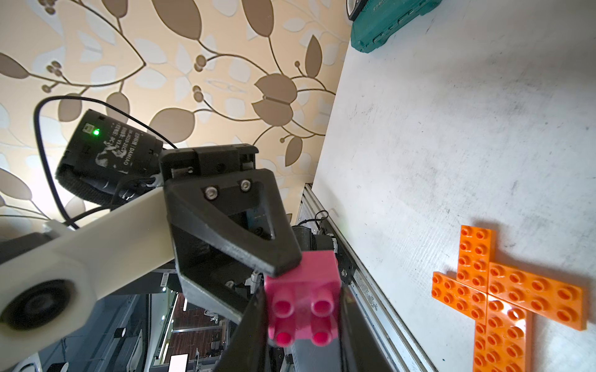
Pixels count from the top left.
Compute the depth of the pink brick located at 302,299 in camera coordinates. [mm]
Approximately 94 mm.
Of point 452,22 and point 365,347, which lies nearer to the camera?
Should be point 365,347.
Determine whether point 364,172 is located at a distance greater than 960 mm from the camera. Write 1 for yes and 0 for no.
0
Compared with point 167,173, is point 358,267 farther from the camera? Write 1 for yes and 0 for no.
1
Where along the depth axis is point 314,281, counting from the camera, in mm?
About 91 mm.
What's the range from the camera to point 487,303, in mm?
The depth is 222 mm.
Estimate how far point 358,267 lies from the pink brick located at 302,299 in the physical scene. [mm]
Approximately 405 mm.
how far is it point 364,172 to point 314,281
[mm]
About 405 mm.
